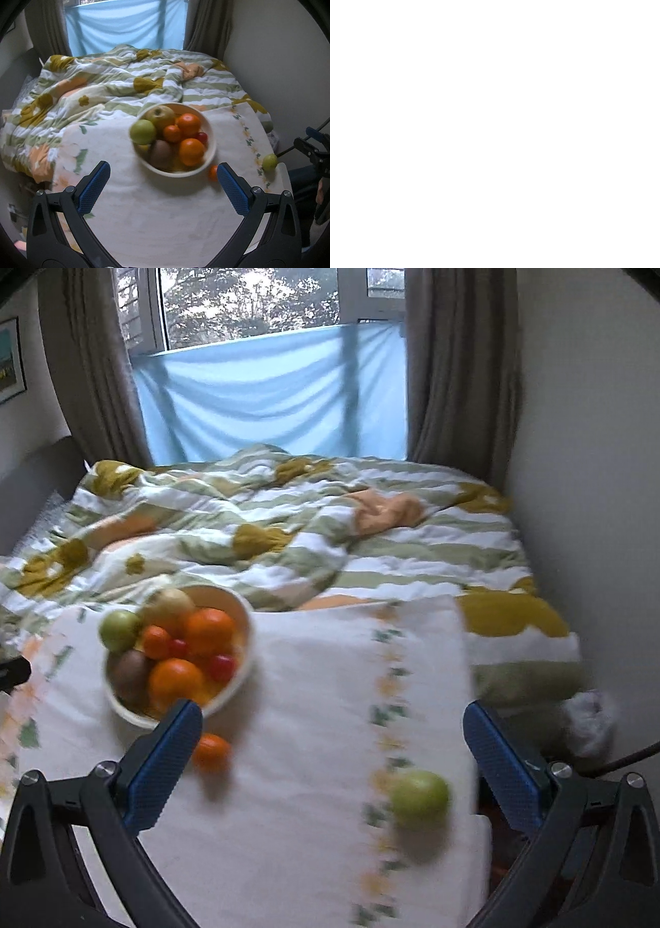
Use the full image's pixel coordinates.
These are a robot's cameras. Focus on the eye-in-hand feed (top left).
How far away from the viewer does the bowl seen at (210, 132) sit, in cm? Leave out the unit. 30.7
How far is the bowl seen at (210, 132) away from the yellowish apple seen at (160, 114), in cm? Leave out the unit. 13.5
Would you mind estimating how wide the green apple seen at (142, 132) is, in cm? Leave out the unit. 5.5
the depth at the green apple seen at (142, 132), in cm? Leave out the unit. 24.5
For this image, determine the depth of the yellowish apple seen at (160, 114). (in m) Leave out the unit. 0.282
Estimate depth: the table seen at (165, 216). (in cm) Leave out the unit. 21.2
